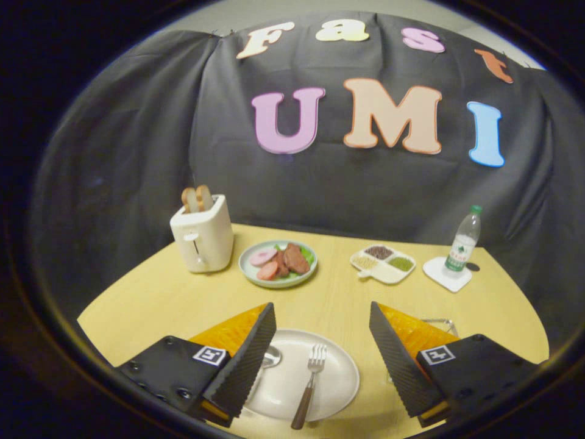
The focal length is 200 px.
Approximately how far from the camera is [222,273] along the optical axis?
1.734 ft

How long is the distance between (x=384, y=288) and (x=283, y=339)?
0.284 meters

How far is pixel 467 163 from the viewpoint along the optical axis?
1.657ft

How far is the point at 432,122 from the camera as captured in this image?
50.8 centimetres

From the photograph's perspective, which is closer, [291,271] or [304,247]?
[291,271]

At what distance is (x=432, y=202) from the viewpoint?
2.034ft

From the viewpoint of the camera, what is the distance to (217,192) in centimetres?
93.8

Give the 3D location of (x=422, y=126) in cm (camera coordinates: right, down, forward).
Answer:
(44.3, -39.7, 53.0)

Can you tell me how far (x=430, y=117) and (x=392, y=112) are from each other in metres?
0.149

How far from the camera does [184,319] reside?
13.77 inches

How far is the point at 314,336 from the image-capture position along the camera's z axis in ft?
0.949

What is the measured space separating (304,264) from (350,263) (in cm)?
14.1

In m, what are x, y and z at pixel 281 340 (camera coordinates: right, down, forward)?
(-0.030, 0.244, 0.294)

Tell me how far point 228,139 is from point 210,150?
120 millimetres

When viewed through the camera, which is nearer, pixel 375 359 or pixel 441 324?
pixel 375 359

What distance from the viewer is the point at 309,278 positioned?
1.633ft
